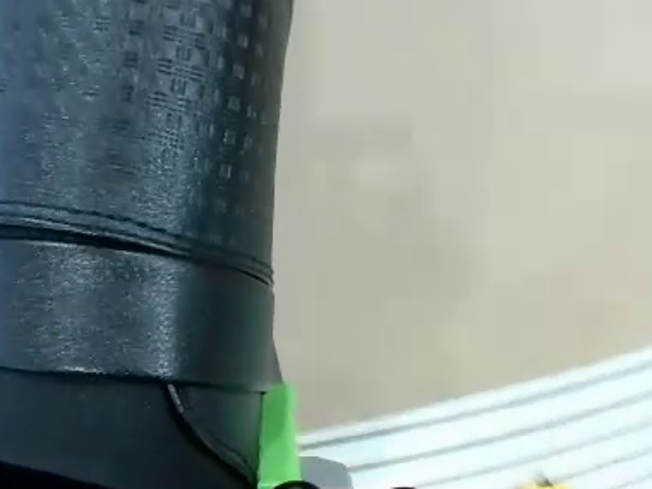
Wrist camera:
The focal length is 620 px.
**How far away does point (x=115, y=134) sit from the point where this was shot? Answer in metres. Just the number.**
0.093

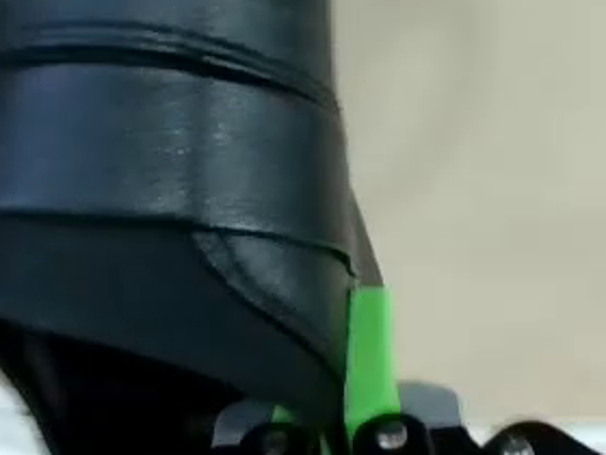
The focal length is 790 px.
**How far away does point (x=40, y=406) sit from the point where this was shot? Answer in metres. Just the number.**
0.121

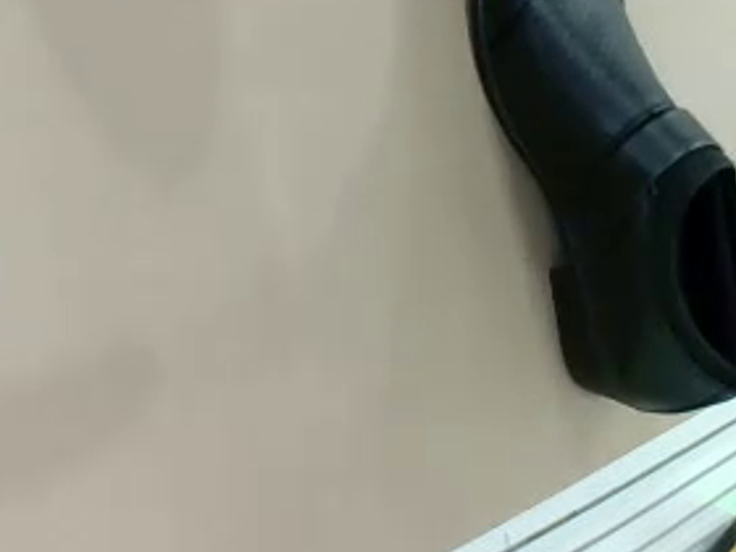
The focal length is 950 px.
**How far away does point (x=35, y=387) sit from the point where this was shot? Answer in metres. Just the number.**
0.336

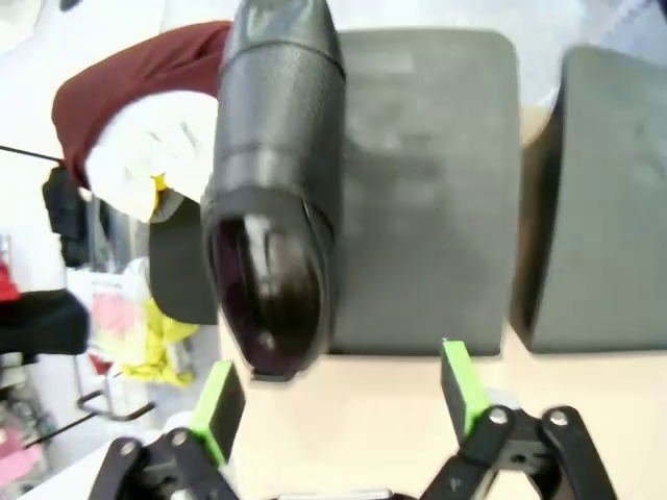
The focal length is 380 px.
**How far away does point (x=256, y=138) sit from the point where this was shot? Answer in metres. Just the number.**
0.186

